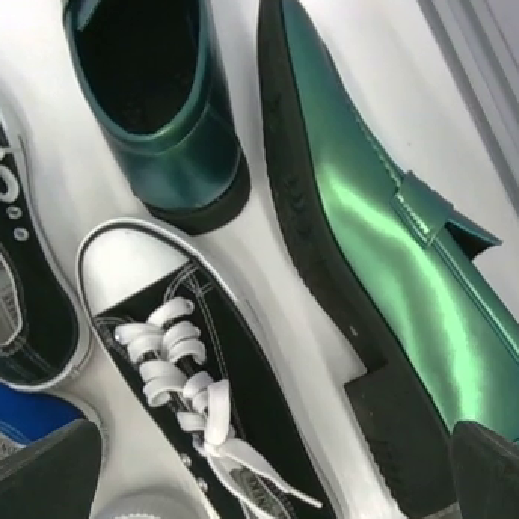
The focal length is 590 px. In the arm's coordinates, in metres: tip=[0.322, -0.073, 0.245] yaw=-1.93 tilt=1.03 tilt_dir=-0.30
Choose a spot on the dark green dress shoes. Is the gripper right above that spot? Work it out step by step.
Dark green dress shoes: pixel (409, 270)
Going straight down, the gripper lands at: (310, 437)
Offset right in the picture ~ 0.053 m
Offset up in the picture ~ 0.082 m
Picture right, in the arm's axes = (cos(yaw), sin(yaw)) = (cos(-1.93), sin(-1.93)) = (-0.352, -0.936)
Picture up, in the arm's axes = (-sin(yaw), cos(yaw)) = (0.936, -0.352)
Move = offset right * picture right + offset up * picture up = 0.053 * (-0.352, -0.936) + 0.082 * (0.936, -0.352) = (0.058, -0.078) m
Goal = tip + move = (0.322, -0.073) + (0.058, -0.078) = (0.380, -0.151) m
Distance to move = sqrt(0.058**2 + (-0.078)**2) = 0.097 m
Lined up (within 0.02 m)? 0.097 >= 0.02, so no
